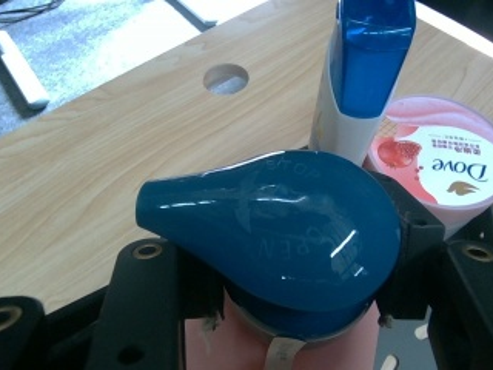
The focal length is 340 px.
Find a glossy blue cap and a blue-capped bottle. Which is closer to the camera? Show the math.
Glossy blue cap: at (285, 218), depth ~ 7.1 cm
Blue-capped bottle: at (376, 22), depth ~ 13.4 cm
Compare the depths: 7.1 < 13.4
Closer: glossy blue cap
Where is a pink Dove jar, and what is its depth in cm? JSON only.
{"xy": [439, 148], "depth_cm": 22.0}
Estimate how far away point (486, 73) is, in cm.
36.3
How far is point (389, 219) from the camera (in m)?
0.075
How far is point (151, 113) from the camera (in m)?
0.340
